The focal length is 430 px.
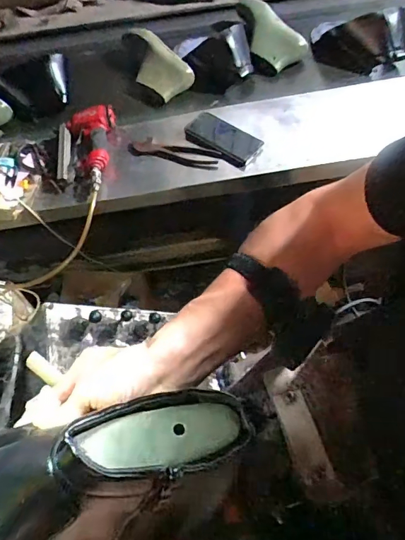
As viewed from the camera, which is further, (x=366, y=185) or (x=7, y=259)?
(x=7, y=259)

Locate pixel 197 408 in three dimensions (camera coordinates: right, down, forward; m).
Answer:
(-0.004, 0.100, 0.322)

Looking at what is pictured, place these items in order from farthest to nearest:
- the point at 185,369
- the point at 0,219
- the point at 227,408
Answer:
the point at 0,219 > the point at 185,369 > the point at 227,408

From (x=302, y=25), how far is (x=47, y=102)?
729 mm

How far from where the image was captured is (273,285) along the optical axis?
0.449 m

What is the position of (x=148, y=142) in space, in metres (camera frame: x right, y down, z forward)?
(-0.131, -0.307, 1.016)

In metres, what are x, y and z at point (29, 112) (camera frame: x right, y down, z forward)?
(-0.459, -0.419, 1.101)

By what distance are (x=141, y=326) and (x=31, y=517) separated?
1.878 feet

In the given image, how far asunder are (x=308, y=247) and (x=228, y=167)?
55.4 cm

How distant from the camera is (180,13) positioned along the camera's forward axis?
4.185 ft

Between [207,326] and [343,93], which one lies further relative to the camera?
[343,93]

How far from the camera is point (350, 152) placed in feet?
2.994

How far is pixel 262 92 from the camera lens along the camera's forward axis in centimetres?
111.6

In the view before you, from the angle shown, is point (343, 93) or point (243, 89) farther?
point (243, 89)

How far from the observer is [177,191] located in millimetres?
944

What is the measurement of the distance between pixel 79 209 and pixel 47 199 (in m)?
0.075

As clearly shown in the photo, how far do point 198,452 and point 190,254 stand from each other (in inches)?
51.91

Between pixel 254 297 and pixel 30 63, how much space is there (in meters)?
1.071

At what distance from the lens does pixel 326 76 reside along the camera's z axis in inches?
42.56

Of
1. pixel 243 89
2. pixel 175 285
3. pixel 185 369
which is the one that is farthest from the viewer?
pixel 175 285

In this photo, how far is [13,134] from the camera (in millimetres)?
1061

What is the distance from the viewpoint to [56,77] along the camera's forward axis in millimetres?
1099

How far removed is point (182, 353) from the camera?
1.313 ft
